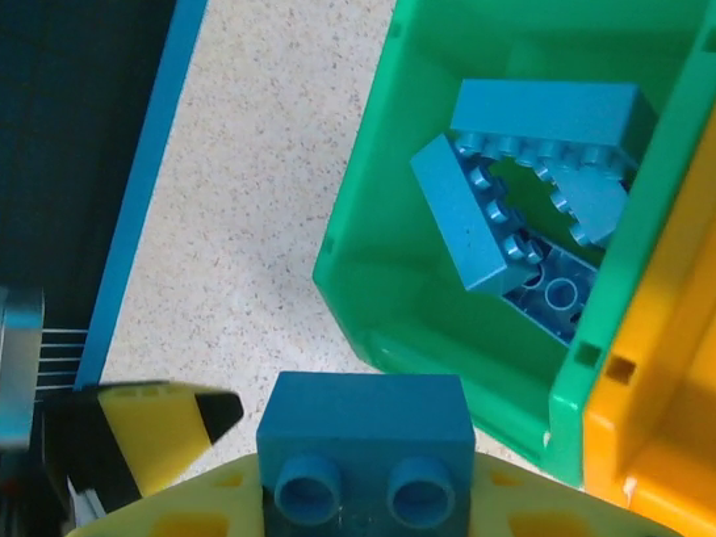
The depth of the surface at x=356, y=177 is 21.2 centimeters.
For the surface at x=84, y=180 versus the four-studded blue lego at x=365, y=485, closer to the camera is the four-studded blue lego at x=365, y=485.
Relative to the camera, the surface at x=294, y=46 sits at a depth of 37.0 centimeters.
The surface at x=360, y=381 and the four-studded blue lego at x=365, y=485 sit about 1.9 centimeters from each other.
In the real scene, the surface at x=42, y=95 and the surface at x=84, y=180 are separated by 8.7 centimeters, point to point.
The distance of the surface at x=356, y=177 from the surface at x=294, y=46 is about 20.3 centimeters.
